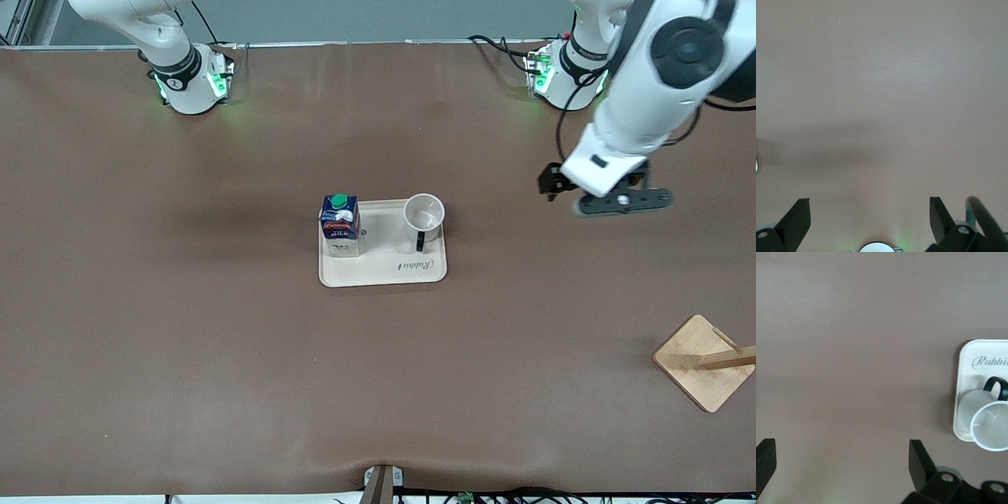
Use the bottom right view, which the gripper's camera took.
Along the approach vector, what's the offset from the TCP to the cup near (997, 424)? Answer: I'd say 0.289 meters.
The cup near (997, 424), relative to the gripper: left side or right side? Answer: Right, judging by the image.
